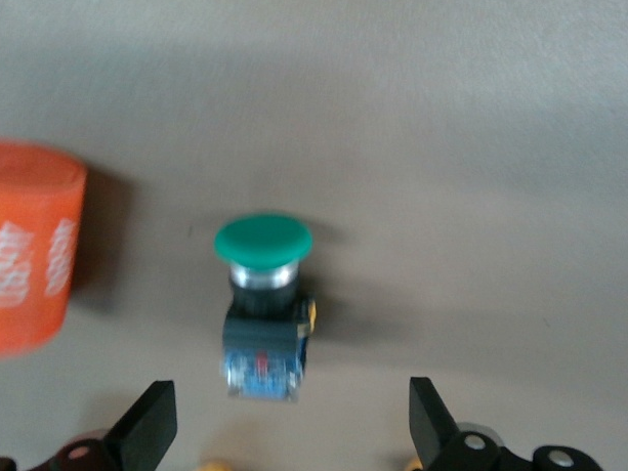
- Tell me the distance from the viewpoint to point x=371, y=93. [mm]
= 152
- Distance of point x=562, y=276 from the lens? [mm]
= 172
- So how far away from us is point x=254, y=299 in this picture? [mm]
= 163
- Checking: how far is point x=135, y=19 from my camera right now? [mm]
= 150
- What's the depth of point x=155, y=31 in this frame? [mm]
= 151
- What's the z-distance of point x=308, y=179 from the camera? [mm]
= 168
